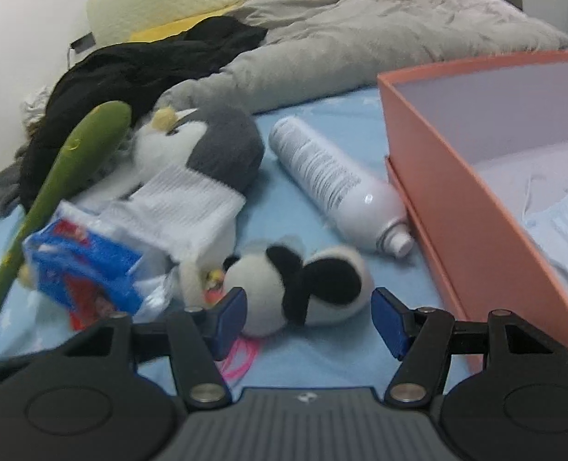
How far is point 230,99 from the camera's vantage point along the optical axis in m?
0.518

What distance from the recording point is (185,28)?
1424mm

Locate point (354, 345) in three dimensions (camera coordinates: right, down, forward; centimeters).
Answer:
(4.7, 7.8, 21.9)

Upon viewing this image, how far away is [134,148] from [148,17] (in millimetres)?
1642

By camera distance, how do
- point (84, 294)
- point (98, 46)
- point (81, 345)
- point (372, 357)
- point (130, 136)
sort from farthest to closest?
point (98, 46), point (130, 136), point (84, 294), point (372, 357), point (81, 345)

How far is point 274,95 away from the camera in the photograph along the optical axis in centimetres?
52.2

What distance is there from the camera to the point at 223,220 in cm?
30.9

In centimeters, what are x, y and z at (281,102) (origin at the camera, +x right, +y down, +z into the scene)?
(-0.5, -20.9, 53.4)

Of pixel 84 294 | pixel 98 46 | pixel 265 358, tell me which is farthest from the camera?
pixel 98 46

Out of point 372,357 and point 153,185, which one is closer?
point 372,357

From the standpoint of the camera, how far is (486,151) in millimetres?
311

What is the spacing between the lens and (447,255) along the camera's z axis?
197mm

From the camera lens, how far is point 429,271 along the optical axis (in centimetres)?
24.6

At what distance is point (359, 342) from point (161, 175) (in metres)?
0.222

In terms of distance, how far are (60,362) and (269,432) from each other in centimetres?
4.8

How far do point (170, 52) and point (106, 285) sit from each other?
20.02 inches

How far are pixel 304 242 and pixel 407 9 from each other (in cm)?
75.1

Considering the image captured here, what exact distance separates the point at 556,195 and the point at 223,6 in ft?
5.777

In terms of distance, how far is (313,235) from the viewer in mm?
314

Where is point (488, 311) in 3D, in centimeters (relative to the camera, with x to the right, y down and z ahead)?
(9.8, 4.1, 14.2)

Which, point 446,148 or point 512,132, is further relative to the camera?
point 512,132

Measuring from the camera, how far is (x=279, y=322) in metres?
0.229

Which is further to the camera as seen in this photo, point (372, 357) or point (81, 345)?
point (372, 357)
